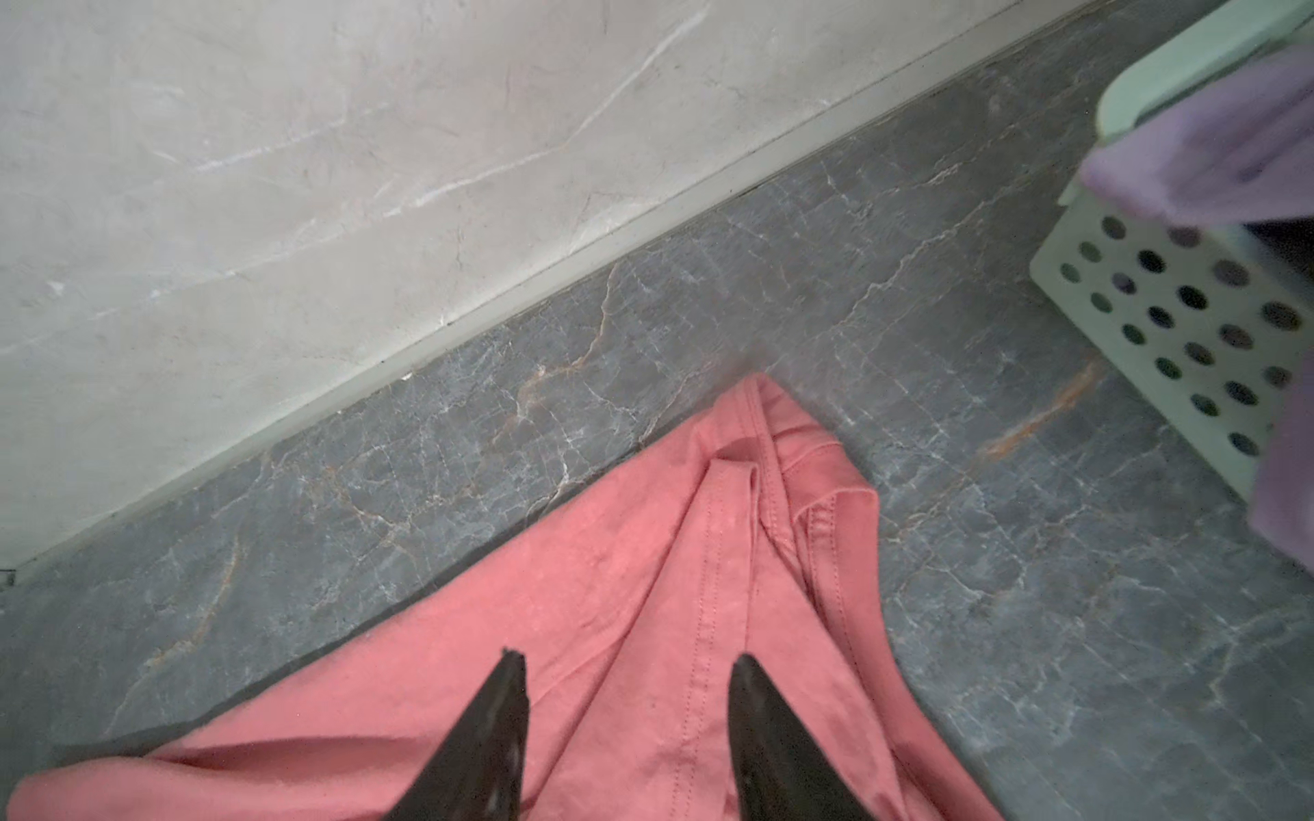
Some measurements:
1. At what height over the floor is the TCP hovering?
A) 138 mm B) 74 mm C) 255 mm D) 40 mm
A
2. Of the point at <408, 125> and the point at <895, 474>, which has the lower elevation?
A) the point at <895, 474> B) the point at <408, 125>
A
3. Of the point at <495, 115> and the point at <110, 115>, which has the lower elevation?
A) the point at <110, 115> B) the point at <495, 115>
B
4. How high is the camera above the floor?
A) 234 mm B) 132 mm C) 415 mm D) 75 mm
A
